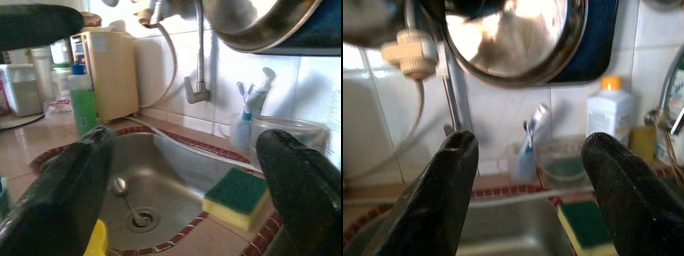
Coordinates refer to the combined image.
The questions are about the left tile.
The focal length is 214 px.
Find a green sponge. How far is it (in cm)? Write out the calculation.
Location: (237, 197)
Edges: (215, 185), (265, 211)
Size in pixels = sqrt((265 - 215)^2 + (211 - 185)^2) = 56 px
Physical size: about 7.6 cm
Depth = focal length * physical size / size in pixels = 214 * 7.6 / 56 = 29.0 cm
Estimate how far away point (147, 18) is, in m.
0.39
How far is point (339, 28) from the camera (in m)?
0.32
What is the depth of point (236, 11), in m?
0.39
